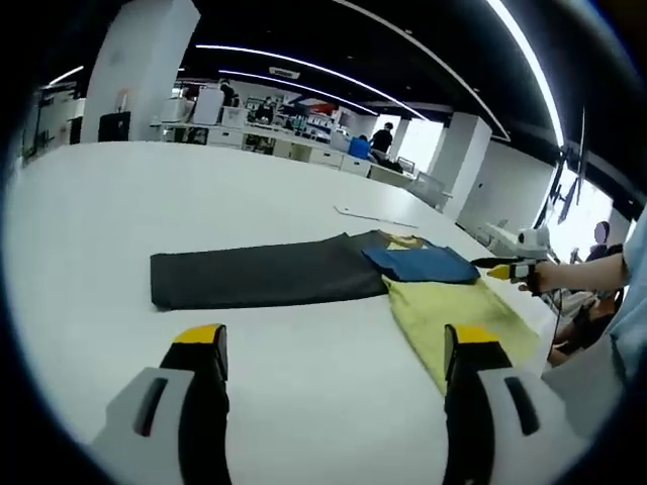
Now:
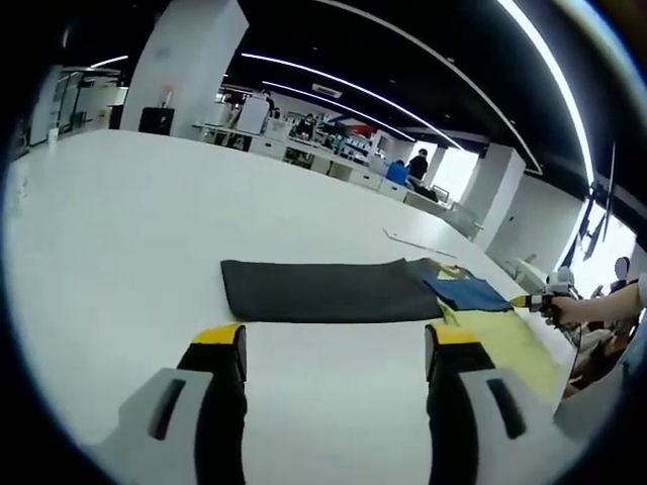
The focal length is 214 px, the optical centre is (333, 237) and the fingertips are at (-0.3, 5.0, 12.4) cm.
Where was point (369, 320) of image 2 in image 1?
[308, 300]
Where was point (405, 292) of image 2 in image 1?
[348, 267]
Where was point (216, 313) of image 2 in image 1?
[143, 306]
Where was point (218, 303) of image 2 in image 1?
[144, 296]
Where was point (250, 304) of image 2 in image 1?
[174, 294]
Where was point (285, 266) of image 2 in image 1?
[216, 253]
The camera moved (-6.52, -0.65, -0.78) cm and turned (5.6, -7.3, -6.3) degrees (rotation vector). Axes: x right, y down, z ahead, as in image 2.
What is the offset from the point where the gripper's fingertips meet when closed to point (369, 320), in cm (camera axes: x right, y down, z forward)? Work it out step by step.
Match in image 1: (308, 300)
Lens distortion: too large to triangulate
Estimated depth ~ 23.3 cm
Right of the camera ~ 4.2 cm
Down from the camera ~ 9.7 cm
Offset = (right, down, depth) - fingertips = (4.2, 9.7, 23.3) - (-0.3, 5.0, 12.4) = (4.5, 4.7, 10.9) cm
Would closing now pinch that exact spot? no
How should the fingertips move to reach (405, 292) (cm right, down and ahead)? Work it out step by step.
Match in image 1: (348, 267)
Lens distortion: too large to triangulate
Estimated depth ~ 31.4 cm
Right of the camera ~ 11.3 cm
Down from the camera ~ 8.6 cm
Offset = (right, down, depth) - fingertips = (11.3, 8.6, 31.4) - (-0.3, 5.0, 12.4) = (11.6, 3.6, 19.0) cm
Would closing now pinch that exact spot? no
